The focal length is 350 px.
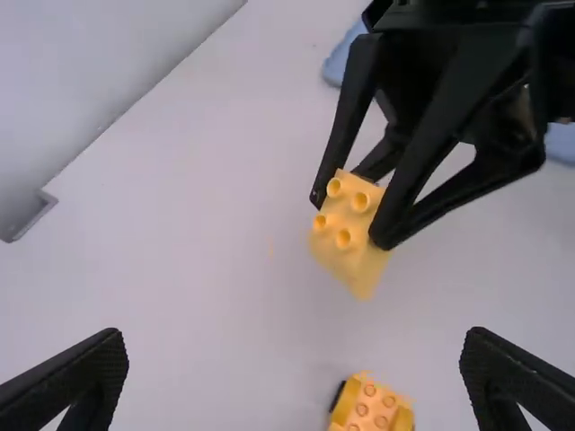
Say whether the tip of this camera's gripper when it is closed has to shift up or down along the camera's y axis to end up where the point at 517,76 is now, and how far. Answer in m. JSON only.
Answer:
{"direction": "up", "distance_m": 0.079}

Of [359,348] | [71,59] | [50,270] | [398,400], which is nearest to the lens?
[398,400]

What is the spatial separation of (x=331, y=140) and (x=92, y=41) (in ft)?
1.339

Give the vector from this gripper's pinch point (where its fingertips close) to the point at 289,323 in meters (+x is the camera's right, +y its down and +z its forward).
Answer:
(-0.006, 0.063, 0.230)

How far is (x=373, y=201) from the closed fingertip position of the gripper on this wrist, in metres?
0.065

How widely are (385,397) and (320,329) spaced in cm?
7.9

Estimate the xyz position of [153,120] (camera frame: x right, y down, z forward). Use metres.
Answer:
(-0.188, -0.130, 0.462)

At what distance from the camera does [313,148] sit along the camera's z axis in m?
0.435

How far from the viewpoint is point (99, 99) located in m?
0.454

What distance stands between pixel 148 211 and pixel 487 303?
362 millimetres

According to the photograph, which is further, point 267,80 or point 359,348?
point 267,80

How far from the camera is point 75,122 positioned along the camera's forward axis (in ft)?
1.432

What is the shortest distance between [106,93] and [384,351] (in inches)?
18.07

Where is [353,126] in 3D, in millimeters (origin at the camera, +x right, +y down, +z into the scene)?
(25, -40, 150)

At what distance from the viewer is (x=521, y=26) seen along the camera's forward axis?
10.6 cm

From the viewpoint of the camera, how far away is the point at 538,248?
365mm

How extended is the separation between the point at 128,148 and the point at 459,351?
0.431 m

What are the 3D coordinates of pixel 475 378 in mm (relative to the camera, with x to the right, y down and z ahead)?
(46, 41, 89)

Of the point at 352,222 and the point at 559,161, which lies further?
the point at 559,161

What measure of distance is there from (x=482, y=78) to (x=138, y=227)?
356 mm

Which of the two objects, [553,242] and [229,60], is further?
[229,60]

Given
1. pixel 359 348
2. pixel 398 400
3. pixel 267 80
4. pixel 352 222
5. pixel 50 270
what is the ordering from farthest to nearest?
pixel 267 80 → pixel 50 270 → pixel 359 348 → pixel 398 400 → pixel 352 222

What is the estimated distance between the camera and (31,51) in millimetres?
363

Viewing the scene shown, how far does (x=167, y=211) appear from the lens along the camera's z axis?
0.388m

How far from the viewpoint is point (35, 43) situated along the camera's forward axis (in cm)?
36.3

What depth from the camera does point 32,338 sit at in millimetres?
317

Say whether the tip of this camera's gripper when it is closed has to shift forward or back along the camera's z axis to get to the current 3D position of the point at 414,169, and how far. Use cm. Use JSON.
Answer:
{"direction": "forward", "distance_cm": 2.7}
